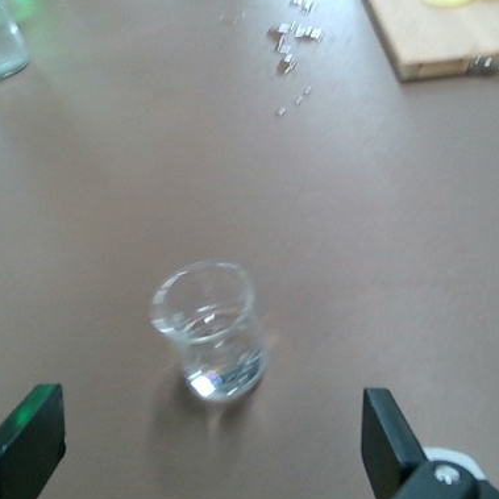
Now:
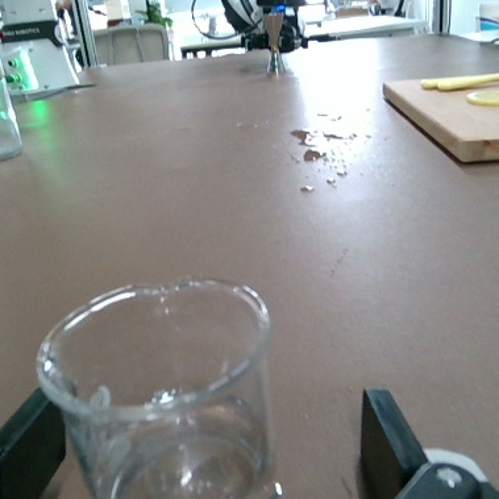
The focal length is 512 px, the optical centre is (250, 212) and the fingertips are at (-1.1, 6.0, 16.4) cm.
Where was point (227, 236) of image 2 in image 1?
[221, 168]
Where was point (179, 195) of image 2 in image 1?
[180, 119]
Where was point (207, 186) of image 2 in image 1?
[201, 108]
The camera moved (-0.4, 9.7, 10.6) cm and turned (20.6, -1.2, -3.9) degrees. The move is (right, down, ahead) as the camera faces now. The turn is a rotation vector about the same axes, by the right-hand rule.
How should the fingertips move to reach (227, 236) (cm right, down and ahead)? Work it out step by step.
Match in image 1: (221, 168)
Lens distortion: small
Corrected for the turn = (221, 168) rotated by (-20.6, 1.2, 3.9) degrees = (228, 354)
Shift in y = 354 - 236 = 118 px
Pixels from centre = 354 - 212 = 142 px
Depth = (focal length * move down - pixels from centre * move ahead) / shift = (512 * 9.7 - 142 * 10.6) / 118 = (4966.4 - 1505.2) / 118 = 3461.2 / 118 = 29.3 cm
Right of the camera = (x - centre x) * depth / focal length = (227 - 250) * 29.3 / 512 = -1.3 cm
Down from the camera = (y - centre y) * depth / focal length = (236 - 212) * 29.3 / 512 = 1.4 cm
From the fingertips = (right, down, depth) - fingertips = (-1.3, 1.4, 29.3) - (-1.1, 6.0, 16.4) = (-0.2, -4.6, 12.9) cm
Between the fingers? no
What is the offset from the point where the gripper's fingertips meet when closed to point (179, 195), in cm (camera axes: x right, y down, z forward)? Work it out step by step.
Match in image 1: (180, 119)
Lens distortion: small
Corrected for the turn = (180, 119) rotated by (-20.6, 1.2, 3.9) degrees = (191, 301)
Shift in y = 301 - 195 = 106 px
Pixels from centre = 301 - 212 = 89 px
Depth = (focal length * move down - pixels from centre * move ahead) / shift = (512 * 9.7 - 89 * 10.6) / 106 = (4966.4 - 943.4) / 106 = 4023 / 106 = 38.0 cm
Right of the camera = (x - centre x) * depth / focal length = (179 - 250) * 38.0 / 512 = -5.3 cm
Down from the camera = (y - centre y) * depth / focal length = (195 - 212) * 38.0 / 512 = -1.3 cm
From the fingertips = (right, down, depth) - fingertips = (-5.3, -1.3, 38.0) - (-1.1, 6.0, 16.4) = (-4.2, -7.3, 21.6) cm
Between the fingers? no
